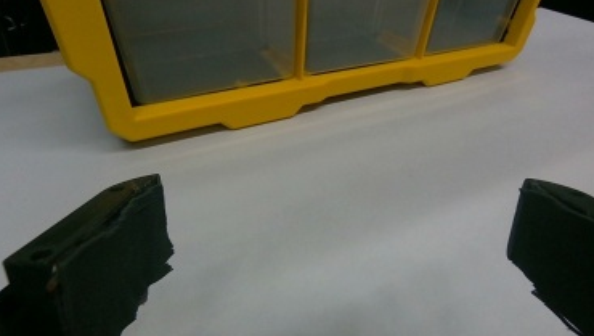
The depth at the point at (552, 253) is 2.8 inches.
The depth gap between the white table at (350, 184) and the farther yellow drawer organizer at (286, 105) is 1.9 inches.
The point at (219, 74) lies at roughly 9.4 inches from the camera.
From the yellow drawer organizer at (286, 105) to the white table at (350, 184) it is 3.3 inches.
Of the point at (268, 268) and the point at (171, 86), the one in front from the camera's view is the point at (268, 268).
The point at (479, 144) lies at roughly 10.0 inches from the camera.
Along the camera's viewing axis, the point at (232, 214) is 7.4 inches out.
